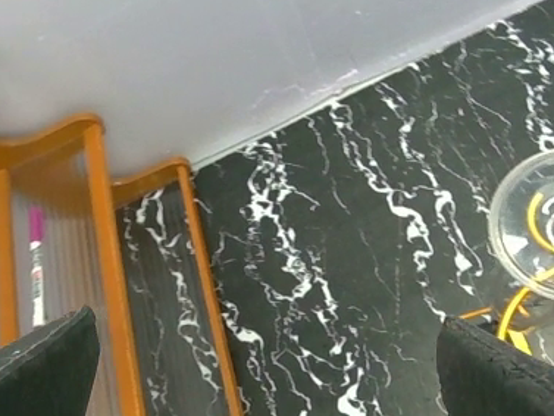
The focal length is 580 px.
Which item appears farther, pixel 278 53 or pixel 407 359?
pixel 278 53

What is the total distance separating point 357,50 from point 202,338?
385mm

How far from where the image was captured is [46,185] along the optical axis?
2.068ft

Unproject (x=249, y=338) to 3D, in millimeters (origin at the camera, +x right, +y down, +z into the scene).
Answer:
(-31, 146, 636)

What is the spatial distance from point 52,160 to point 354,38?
37.1cm

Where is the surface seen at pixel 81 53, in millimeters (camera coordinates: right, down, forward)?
(-195, -153, 582)

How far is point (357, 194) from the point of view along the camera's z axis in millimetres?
667

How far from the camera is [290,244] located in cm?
66.7

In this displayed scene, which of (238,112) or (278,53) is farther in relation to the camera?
(238,112)

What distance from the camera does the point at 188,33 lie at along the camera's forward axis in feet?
1.985

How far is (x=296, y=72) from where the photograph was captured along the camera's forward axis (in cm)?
69.9

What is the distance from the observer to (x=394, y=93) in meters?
0.705

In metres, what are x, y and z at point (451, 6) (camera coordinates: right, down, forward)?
(0.203, -0.233, 0.687)

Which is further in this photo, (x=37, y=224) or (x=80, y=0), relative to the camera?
(x=37, y=224)

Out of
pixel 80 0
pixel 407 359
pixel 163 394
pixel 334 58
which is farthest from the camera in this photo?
pixel 334 58

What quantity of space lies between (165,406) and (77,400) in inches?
21.21

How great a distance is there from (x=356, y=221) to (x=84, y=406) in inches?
21.08

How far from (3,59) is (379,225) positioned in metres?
0.418

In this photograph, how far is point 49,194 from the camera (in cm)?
62.4

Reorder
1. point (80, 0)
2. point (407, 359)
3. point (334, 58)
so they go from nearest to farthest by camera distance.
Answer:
point (80, 0) → point (407, 359) → point (334, 58)

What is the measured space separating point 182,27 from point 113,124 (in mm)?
147

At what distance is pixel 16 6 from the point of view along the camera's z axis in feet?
1.704

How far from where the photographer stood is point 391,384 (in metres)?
0.572
